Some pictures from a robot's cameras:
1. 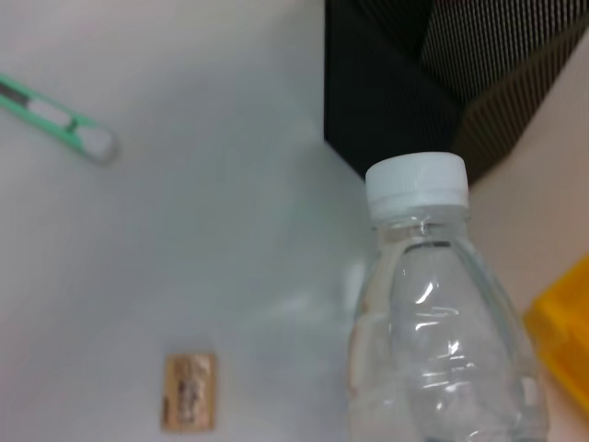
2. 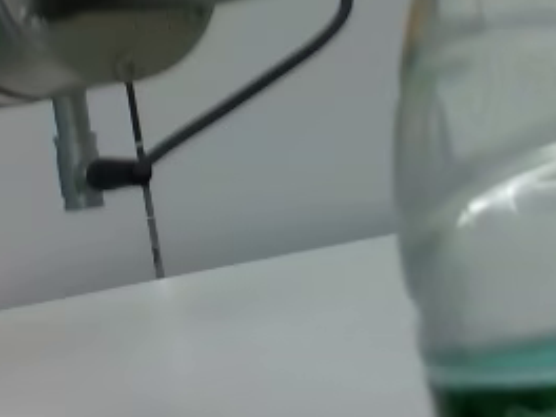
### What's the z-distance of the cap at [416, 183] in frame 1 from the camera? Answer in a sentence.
It's about 0.169 m away.

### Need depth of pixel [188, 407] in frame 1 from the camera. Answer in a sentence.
It's 0.247 m away.

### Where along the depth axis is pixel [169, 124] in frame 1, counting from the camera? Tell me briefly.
Estimated at 0.308 m.

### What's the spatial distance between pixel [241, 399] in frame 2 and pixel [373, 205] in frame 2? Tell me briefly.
Just about 0.230 m.

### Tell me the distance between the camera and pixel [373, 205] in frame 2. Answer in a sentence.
It's about 0.800 m away.

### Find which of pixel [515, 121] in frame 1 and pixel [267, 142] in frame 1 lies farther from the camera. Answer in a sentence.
It would be pixel [267, 142] in frame 1.

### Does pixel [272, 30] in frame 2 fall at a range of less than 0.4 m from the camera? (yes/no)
No

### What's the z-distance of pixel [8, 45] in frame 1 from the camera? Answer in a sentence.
It's about 0.329 m away.

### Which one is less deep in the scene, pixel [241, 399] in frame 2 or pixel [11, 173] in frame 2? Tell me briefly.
Pixel [241, 399] in frame 2, by the look of it.

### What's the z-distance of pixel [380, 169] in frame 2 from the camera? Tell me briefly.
Roughly 0.792 m from the viewpoint.

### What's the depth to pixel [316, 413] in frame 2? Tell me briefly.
0.578 m from the camera.

